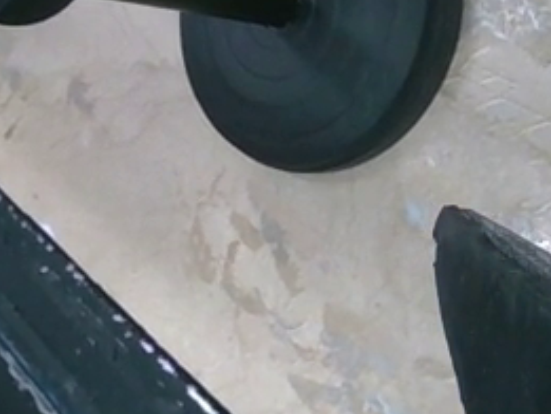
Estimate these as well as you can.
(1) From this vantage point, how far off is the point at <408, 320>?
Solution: Approximately 12.1 inches.
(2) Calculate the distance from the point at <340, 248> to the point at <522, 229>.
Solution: Approximately 2.7 inches.
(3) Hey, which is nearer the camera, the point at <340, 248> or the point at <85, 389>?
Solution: The point at <340, 248>.
